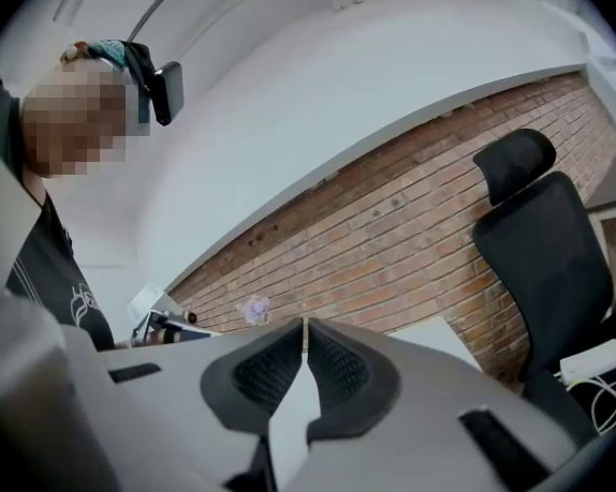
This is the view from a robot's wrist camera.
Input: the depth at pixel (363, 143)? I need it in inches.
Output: ~20.7 inches
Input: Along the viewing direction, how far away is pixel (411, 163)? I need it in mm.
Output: ~551 millimeters
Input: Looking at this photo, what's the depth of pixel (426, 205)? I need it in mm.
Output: ~531 millimeters
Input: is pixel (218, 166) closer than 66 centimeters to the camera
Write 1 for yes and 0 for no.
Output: 0
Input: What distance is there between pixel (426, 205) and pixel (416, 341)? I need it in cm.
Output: ~48.7 centimeters
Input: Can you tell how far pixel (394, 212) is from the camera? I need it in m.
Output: ~0.585 meters
